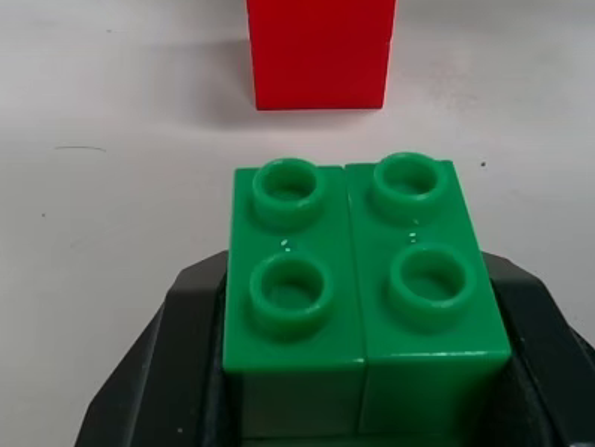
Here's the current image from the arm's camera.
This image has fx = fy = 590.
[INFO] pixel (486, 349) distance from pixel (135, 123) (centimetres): 10.6
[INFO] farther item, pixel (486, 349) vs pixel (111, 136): pixel (111, 136)
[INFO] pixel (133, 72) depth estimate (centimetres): 15.5
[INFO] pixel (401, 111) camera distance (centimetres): 14.5
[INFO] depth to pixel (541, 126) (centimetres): 14.0
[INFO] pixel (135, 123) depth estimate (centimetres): 14.3
